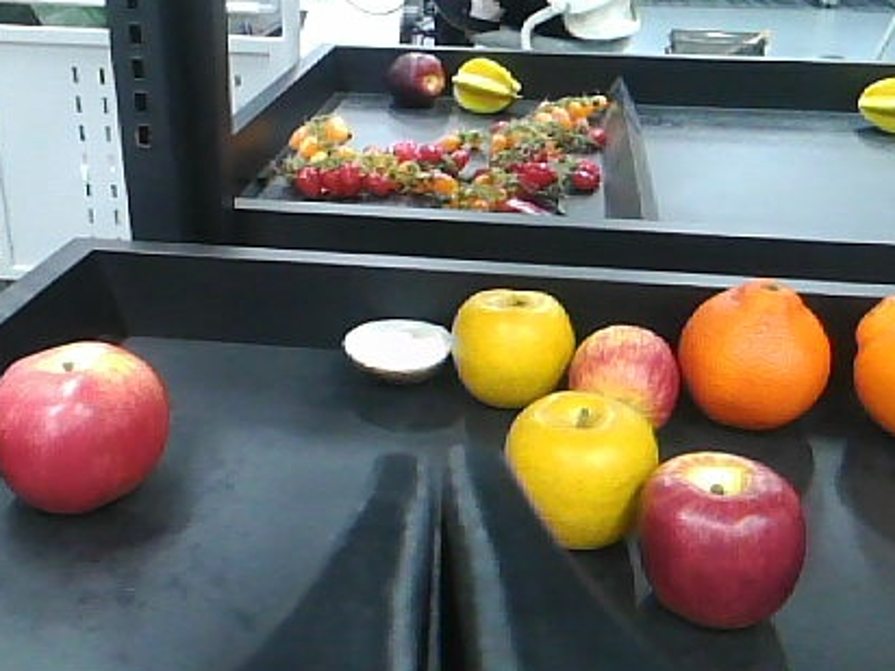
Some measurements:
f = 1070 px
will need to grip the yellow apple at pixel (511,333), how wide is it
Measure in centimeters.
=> approximately 8.0 centimeters
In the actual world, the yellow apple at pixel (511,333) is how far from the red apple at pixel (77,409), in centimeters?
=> approximately 26.9 centimeters
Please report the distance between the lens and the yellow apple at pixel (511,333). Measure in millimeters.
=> approximately 688 millimeters
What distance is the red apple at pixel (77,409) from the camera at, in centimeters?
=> approximately 56.5 centimeters
